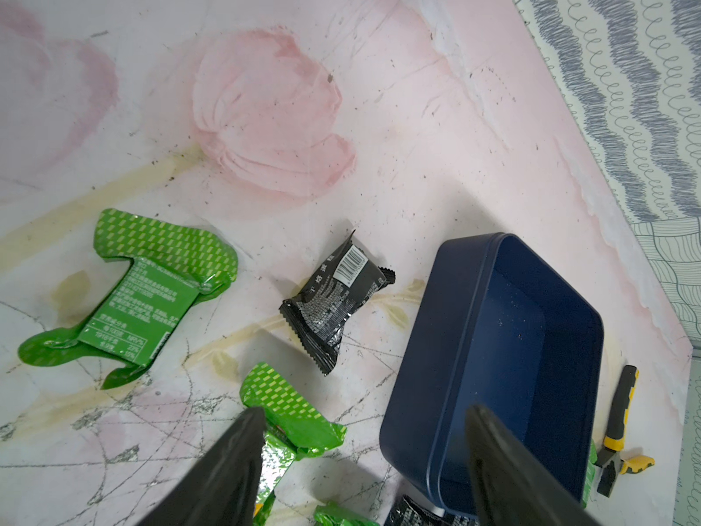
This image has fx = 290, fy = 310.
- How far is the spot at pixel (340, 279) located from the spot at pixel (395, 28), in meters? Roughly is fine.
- roughly 0.22 m
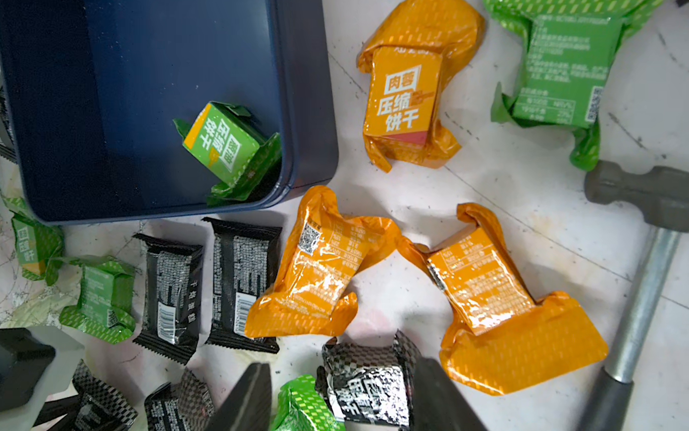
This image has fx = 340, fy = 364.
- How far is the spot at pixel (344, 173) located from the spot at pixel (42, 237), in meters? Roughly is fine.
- roughly 0.26 m
